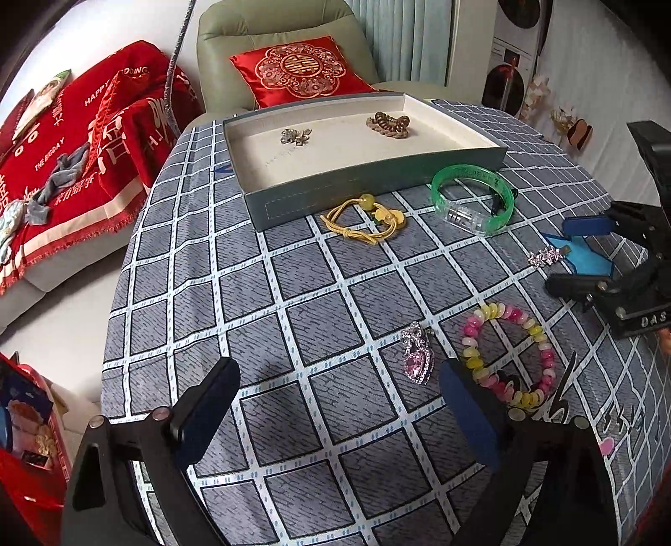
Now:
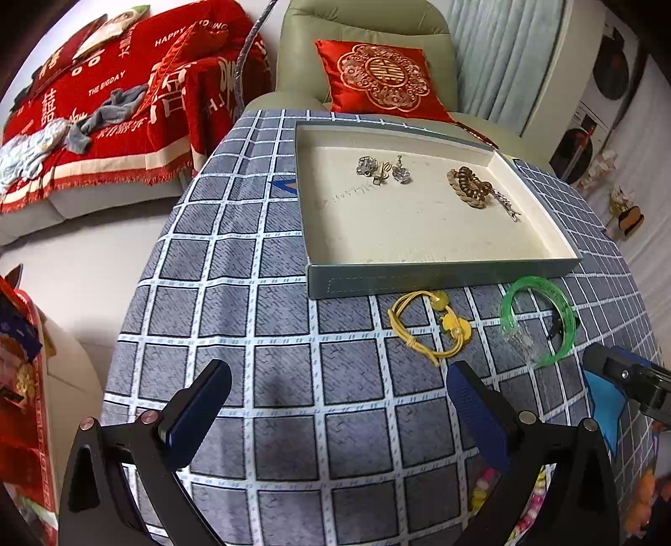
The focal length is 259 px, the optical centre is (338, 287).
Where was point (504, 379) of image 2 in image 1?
[454, 249]
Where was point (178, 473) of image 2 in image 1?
hidden
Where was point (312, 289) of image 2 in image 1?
[255, 222]
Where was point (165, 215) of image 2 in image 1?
hidden
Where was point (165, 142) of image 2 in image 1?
[119, 188]
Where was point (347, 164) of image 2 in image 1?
[273, 140]
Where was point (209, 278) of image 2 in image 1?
[176, 246]
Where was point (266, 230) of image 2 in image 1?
[216, 201]
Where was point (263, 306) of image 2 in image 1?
[222, 248]
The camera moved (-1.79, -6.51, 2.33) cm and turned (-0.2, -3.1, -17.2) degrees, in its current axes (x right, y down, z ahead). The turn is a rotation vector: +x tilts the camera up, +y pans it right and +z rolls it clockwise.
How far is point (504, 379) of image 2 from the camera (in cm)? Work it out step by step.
Same point in image 1: (454, 249)
Lens distortion: too large to triangulate
Estimated depth ≈ 14.6 cm
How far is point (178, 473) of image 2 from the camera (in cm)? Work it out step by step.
Same point in image 1: hidden, so can't triangulate
Estimated depth ≈ 9.6 cm
